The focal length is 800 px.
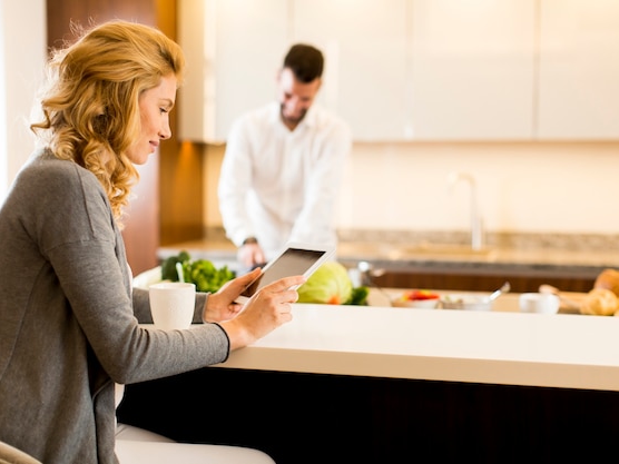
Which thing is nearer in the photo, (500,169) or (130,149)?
(130,149)

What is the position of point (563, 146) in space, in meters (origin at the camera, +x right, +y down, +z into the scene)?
(1.36, -0.46, 4.27)

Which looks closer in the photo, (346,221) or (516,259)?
(516,259)

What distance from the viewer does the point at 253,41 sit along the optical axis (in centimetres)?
418

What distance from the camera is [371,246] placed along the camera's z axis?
14.6ft

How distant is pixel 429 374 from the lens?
135cm

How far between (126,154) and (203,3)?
301cm

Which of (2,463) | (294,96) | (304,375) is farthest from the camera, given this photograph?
(294,96)

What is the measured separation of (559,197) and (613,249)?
396 millimetres

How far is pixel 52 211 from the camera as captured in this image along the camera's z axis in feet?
3.98

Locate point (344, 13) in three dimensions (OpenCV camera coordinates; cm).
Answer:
(18, -111, 407)

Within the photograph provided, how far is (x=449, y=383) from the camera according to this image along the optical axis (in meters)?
1.65

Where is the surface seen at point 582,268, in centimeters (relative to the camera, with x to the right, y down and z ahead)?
(126, 17, 369)

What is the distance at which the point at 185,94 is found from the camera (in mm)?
4274

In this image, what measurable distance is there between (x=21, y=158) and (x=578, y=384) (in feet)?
11.1

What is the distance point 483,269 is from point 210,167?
5.88 feet

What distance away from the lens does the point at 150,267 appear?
409cm

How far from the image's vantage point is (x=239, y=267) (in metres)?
3.51

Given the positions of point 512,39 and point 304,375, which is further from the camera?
point 512,39

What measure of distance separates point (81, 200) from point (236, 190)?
2477 mm

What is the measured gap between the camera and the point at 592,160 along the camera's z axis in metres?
4.25

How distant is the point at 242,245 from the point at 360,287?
3.98ft

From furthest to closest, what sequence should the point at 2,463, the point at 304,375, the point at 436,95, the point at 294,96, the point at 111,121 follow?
the point at 436,95
the point at 294,96
the point at 304,375
the point at 111,121
the point at 2,463
